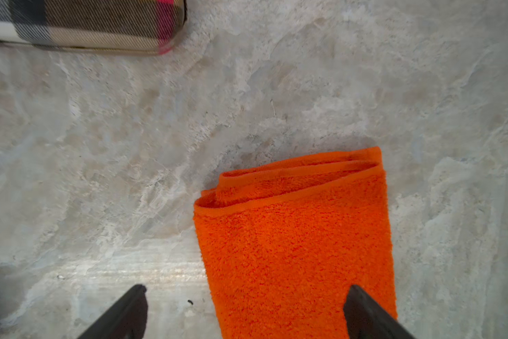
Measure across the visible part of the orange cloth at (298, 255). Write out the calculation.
Real span ≈ 13.4 cm
Edges: (206, 274), (390, 238)
Span in pixels = sqrt((390 - 206)^2 + (274 - 238)^2) = 187 px
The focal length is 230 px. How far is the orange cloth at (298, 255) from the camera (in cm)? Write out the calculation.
Depth = focal length * real span / span in pixels = 230 * 13.4 / 187 = 16.5 cm
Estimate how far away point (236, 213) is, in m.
0.157
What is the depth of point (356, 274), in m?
0.169
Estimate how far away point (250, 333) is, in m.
0.164
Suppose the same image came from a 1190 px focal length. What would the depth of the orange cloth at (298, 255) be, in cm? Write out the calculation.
Depth = focal length * real span / span in pixels = 1190 * 13.4 / 187 = 85.3 cm
